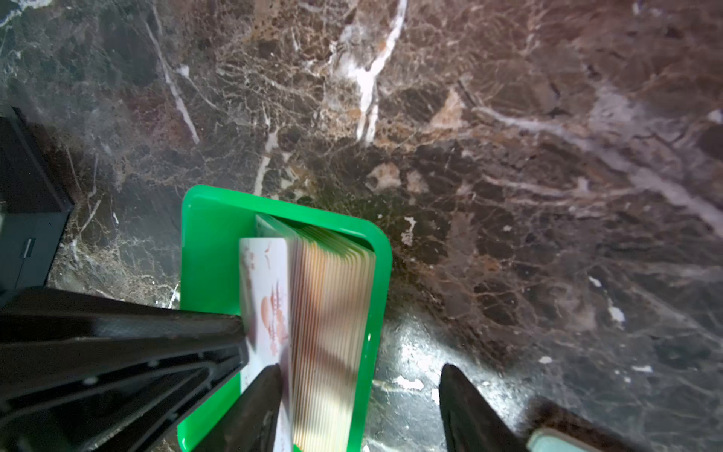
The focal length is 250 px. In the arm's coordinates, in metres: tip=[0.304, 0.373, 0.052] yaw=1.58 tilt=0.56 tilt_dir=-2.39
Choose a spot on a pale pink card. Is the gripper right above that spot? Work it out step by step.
Pale pink card: at (264, 253)
Going straight down, the gripper lands at: (355, 380)
Error right in the picture ≈ -0.040 m
Error up in the picture ≈ 0.042 m
Picture right, in the arm's axes = (cos(yaw), sin(yaw)) = (cos(1.58), sin(1.58)) = (-0.009, 1.000)
Picture up, in the arm's axes = (-sin(yaw), cos(yaw)) = (-1.000, -0.009)
Move = error right × picture right + error up × picture up = -0.040 × (-0.009, 1.000) + 0.042 × (-1.000, -0.009) = (-0.042, -0.040) m
Target = tip + move = (0.304, 0.373) + (-0.042, -0.040) = (0.262, 0.333) m
Distance to move = √((-0.042)² + (-0.040)²) = 0.058 m
Lined up (within 0.02 m)? 0.058 ≥ 0.02, so no
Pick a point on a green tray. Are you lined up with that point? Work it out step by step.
Green tray: at (219, 212)
Going straight down, the gripper lands at: (355, 380)
Error right in the picture ≈ -0.066 m
Error up in the picture ≈ 0.059 m
Picture right, in the arm's axes = (cos(yaw), sin(yaw)) = (cos(1.58), sin(1.58)) = (-0.009, 1.000)
Picture up, in the arm's axes = (-sin(yaw), cos(yaw)) = (-1.000, -0.009)
Move = error right × picture right + error up × picture up = -0.066 × (-0.009, 1.000) + 0.059 × (-1.000, -0.009) = (-0.058, -0.067) m
Target = tip + move = (0.304, 0.373) + (-0.058, -0.067) = (0.246, 0.306) m
Distance to move = √((-0.058)² + (-0.067)²) = 0.089 m
Lined up (within 0.02 m)? 0.089 ≥ 0.02, so no
